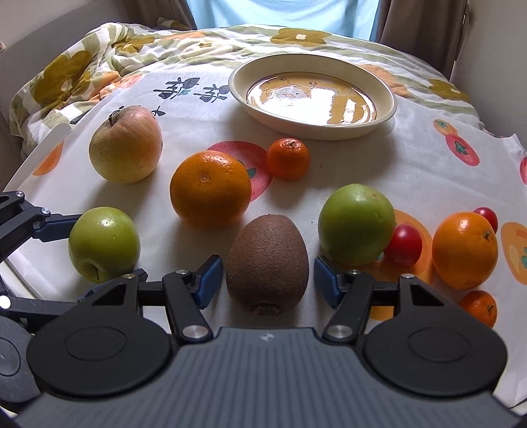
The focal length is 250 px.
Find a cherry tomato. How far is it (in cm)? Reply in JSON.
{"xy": [403, 250], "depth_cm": 14.9}
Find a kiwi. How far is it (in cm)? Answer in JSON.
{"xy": [267, 265], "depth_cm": 11.6}
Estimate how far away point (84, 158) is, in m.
0.239
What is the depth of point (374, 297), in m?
0.086
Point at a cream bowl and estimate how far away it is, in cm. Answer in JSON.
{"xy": [253, 71], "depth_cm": 30.1}
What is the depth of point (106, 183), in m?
0.214
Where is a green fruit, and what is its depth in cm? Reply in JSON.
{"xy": [357, 216], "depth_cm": 14.3}
